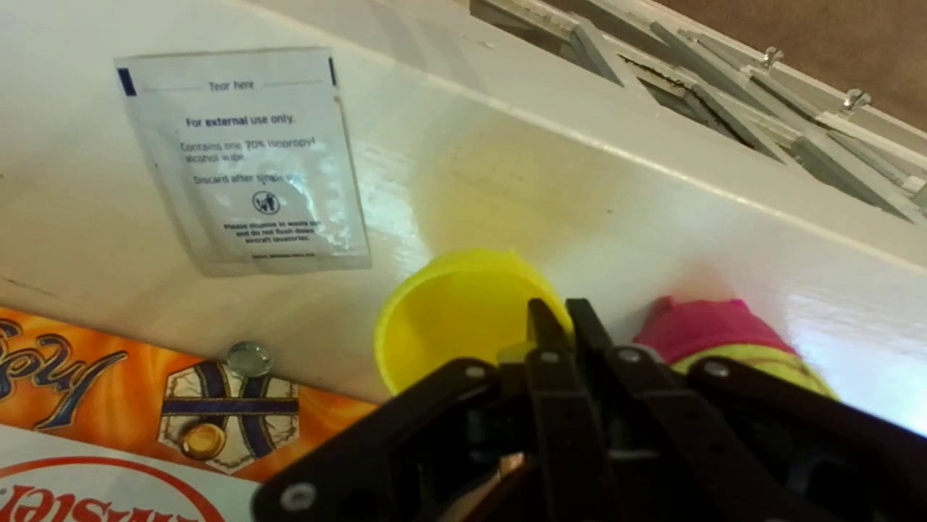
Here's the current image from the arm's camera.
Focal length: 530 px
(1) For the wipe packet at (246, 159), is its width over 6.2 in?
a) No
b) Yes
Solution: a
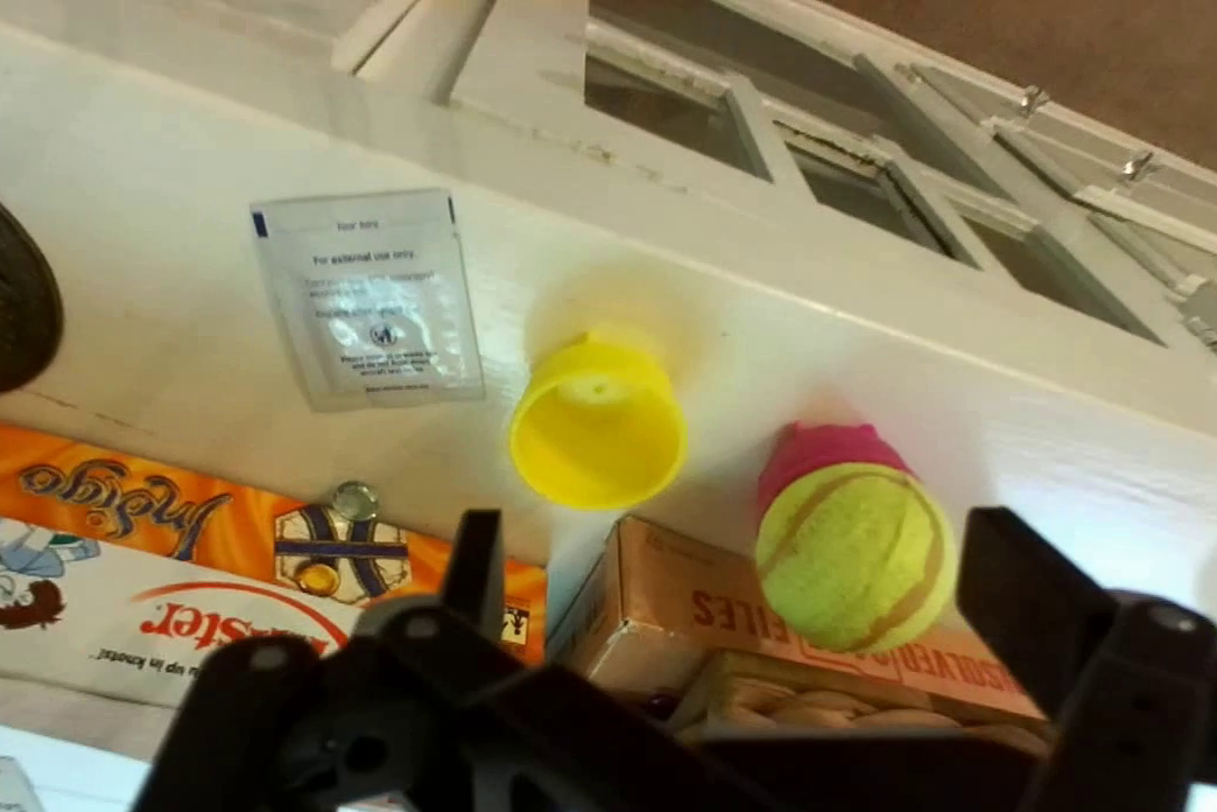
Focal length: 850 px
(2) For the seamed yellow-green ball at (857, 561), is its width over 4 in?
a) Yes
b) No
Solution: b
